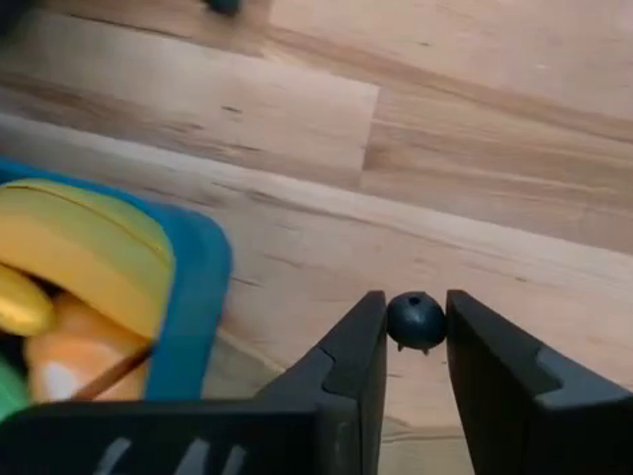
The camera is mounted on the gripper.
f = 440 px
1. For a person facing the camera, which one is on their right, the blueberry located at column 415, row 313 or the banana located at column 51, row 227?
The banana.
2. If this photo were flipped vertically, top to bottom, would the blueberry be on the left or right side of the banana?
Right.
